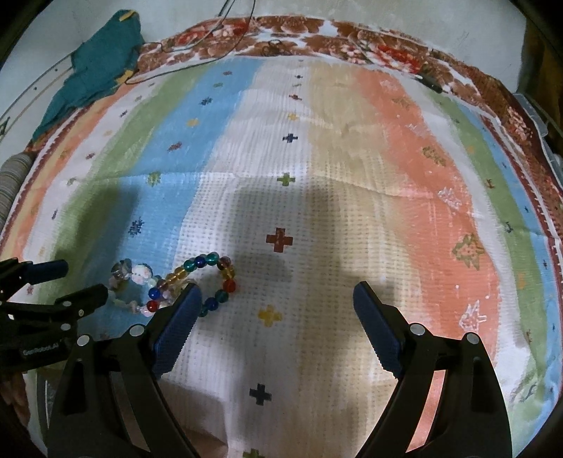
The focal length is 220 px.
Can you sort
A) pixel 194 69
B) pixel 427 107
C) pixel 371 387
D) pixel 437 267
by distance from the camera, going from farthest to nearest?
pixel 194 69 > pixel 427 107 > pixel 437 267 > pixel 371 387

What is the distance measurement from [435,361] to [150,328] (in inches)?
4.25

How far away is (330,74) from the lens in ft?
1.089

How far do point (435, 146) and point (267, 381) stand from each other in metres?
0.332

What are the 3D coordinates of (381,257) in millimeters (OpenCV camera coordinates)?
(77, 21, 154)

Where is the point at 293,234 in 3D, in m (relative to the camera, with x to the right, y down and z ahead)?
(0.009, 0.004, 0.165)

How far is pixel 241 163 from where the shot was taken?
203 millimetres

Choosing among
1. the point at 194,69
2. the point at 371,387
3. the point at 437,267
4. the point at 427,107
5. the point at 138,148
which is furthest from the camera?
the point at 194,69

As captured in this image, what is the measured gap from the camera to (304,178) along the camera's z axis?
18.9 cm

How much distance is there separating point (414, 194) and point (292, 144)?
0.135 m

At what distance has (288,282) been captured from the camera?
0.488 feet

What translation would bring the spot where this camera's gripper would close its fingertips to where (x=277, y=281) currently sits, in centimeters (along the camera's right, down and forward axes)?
(-0.3, 0.0, 2.0)

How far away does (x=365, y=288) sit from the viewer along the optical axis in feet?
0.330

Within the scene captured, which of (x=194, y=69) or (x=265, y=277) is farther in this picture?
(x=194, y=69)

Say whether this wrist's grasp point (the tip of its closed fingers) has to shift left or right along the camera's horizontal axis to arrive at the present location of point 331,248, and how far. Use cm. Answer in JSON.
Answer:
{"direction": "right", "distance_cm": 3.7}

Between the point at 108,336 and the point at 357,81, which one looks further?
the point at 357,81

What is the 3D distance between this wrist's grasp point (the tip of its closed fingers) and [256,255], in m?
0.039

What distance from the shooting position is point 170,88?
32.2 centimetres

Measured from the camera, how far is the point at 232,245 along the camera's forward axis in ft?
0.531

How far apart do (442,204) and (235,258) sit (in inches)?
8.29

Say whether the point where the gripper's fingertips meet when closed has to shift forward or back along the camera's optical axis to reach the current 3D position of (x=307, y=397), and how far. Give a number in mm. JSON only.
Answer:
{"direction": "back", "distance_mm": 20}

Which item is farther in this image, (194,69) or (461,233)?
(194,69)

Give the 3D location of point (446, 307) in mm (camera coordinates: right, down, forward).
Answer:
(138, 64, 134)

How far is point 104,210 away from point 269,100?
25.9 centimetres

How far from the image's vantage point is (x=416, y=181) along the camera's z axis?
0.631 feet

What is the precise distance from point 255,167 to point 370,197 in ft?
0.362

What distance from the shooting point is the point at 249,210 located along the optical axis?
0.577ft
